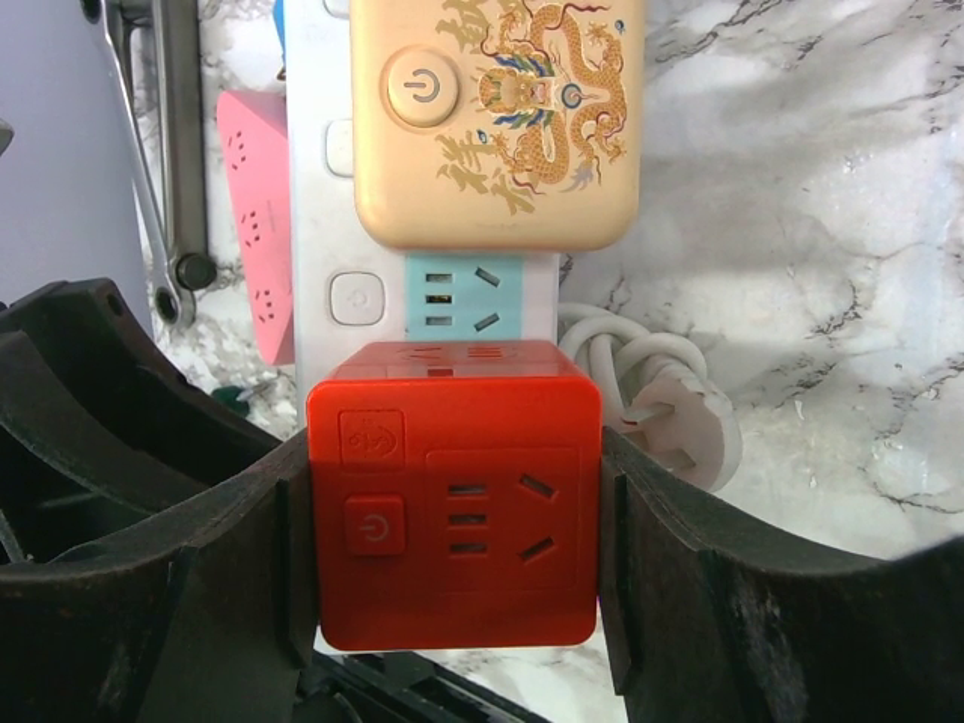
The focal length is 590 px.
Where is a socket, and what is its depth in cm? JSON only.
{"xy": [252, 119], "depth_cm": 27.9}
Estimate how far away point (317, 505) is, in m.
0.117
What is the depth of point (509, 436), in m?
0.117
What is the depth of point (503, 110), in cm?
12.9
